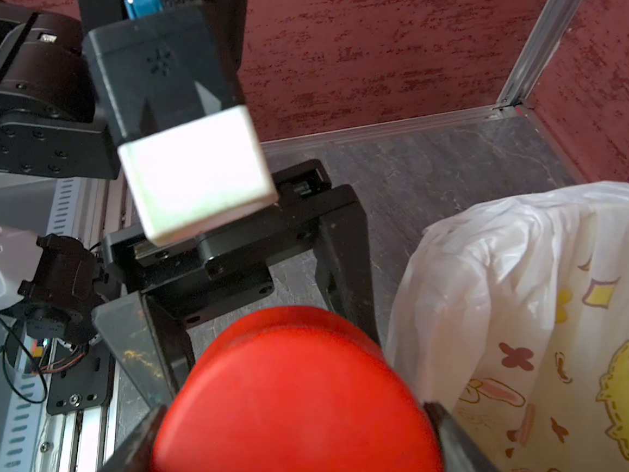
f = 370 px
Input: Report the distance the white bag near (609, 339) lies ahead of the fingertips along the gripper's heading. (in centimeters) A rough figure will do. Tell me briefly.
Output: The white bag is 12 cm ahead.
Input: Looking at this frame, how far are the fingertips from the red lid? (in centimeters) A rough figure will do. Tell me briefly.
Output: Around 2 cm to the red lid.
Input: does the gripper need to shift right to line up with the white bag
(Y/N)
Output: Y
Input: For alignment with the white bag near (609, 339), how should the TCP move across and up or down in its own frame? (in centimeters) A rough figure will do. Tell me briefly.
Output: Shift 20 cm right and 8 cm down.
